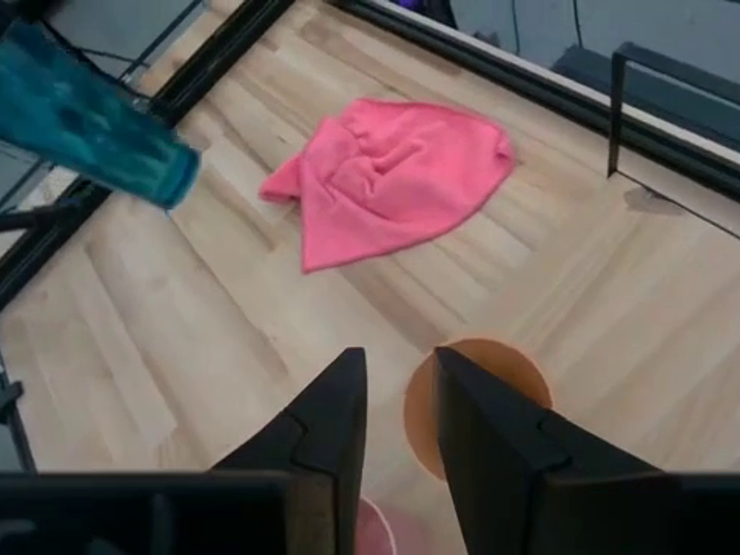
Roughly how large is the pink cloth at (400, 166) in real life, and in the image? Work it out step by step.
Actual span: about 23.0 cm
Edges: (302, 224), (482, 119)
Apparent span = sqrt((482 - 302)^2 + (224 - 119)^2) = 208 px
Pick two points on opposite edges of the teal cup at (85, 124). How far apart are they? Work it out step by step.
Actual span: about 7.5 cm
Edges: (68, 167), (105, 79)
Apparent span = sqrt((105 - 68)^2 + (167 - 79)^2) = 95 px
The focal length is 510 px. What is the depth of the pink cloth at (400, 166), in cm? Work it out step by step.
Distance = focal length * actual span / apparent span = 510 * 23.0 / 208 = 56.4 cm
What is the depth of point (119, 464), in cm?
57.2
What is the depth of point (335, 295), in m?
0.542
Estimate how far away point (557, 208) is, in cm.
47.8
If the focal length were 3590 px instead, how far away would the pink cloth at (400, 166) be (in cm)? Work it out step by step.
Distance = focal length * actual span / apparent span = 3590 * 23.0 / 208 = 397.0 cm
